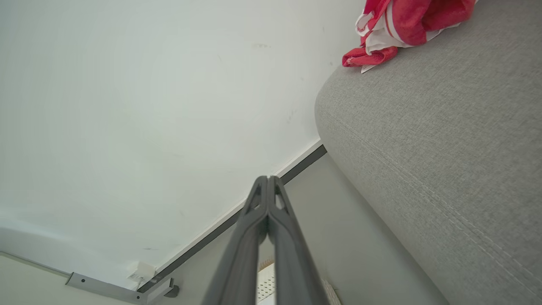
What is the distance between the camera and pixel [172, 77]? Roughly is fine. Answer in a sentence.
Relative to the camera, pixel [172, 77] sits at a depth of 56cm.
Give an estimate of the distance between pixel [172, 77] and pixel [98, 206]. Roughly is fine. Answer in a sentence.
The distance of pixel [172, 77] from pixel [98, 206] is about 57cm.
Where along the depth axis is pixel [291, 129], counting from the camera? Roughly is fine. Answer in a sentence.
The image puts pixel [291, 129] at a depth of 71cm.
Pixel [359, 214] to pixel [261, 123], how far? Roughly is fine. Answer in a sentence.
The actual distance between pixel [359, 214] and pixel [261, 123] is close to 40cm.
